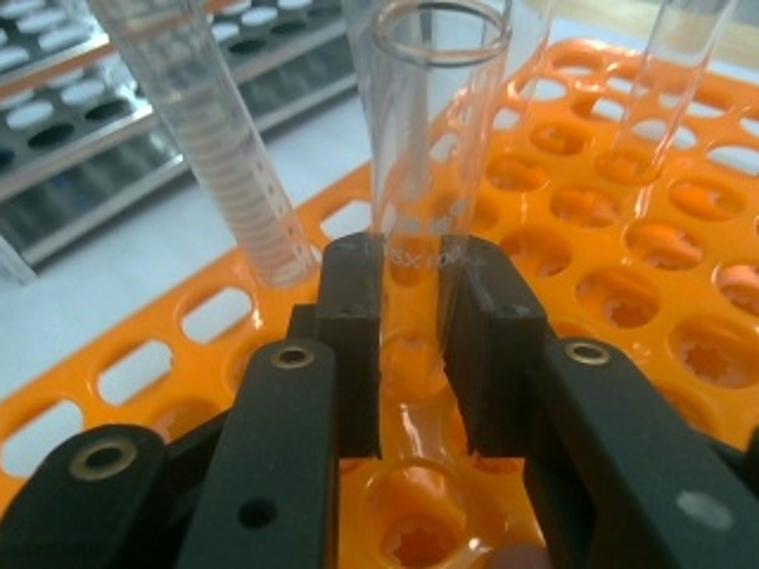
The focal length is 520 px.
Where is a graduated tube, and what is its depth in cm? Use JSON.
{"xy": [660, 107], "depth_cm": 13.2}
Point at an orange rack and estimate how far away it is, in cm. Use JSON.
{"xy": [703, 266], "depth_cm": 12.1}
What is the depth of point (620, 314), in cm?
11.9
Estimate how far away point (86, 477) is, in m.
0.057
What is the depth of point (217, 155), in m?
0.102
